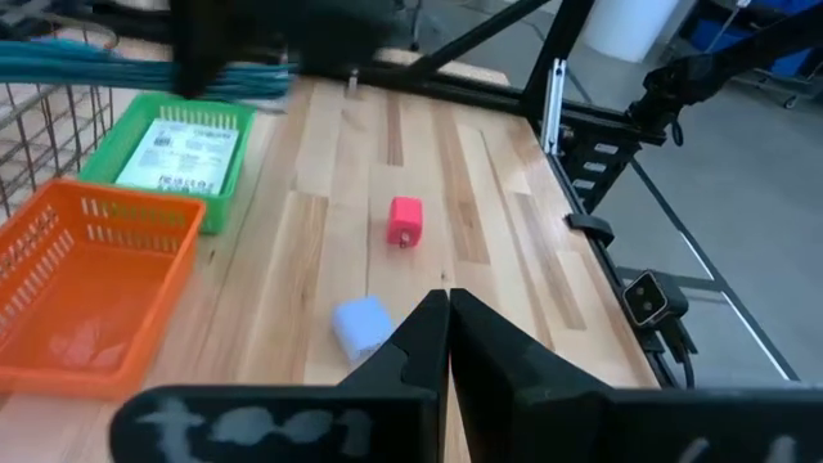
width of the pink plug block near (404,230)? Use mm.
About 33 mm.

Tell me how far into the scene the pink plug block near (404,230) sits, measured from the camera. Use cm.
About 41.8 cm.

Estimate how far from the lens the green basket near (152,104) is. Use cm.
About 42.3 cm.

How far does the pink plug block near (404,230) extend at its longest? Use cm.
About 5.2 cm.

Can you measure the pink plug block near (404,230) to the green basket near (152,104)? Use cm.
About 28.9 cm.

